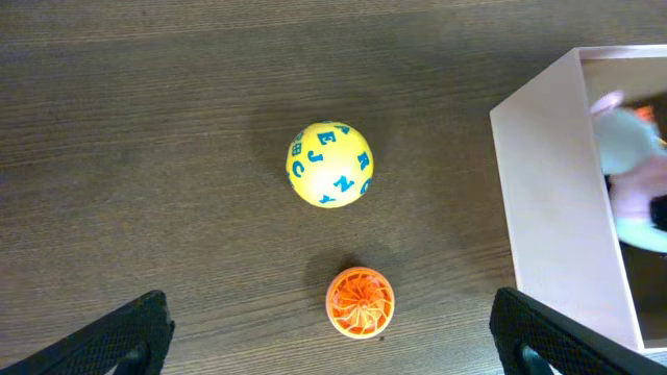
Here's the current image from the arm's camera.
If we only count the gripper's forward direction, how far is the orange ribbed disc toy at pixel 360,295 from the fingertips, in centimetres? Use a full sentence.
Projected onto the approach axis, the distance from the fingertips to the orange ribbed disc toy at pixel 360,295 comes to 12.0 centimetres.
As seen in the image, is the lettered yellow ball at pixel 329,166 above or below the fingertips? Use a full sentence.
In the image, the lettered yellow ball at pixel 329,166 is above the fingertips.
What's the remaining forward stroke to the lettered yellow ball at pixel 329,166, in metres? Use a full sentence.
In the gripper's forward direction, the gap from the tips to the lettered yellow ball at pixel 329,166 measures 0.144 metres.
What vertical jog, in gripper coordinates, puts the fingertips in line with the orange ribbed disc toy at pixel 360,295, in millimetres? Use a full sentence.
The up/down offset of the orange ribbed disc toy at pixel 360,295 from the tool axis, in the gripper's own frame, is 110 millimetres down.
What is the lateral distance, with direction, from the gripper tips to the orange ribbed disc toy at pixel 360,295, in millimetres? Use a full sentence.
Seen from the wrist camera, the orange ribbed disc toy at pixel 360,295 is offset from the fingertips by 19 millimetres to the right.
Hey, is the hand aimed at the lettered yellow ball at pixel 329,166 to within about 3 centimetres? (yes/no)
yes
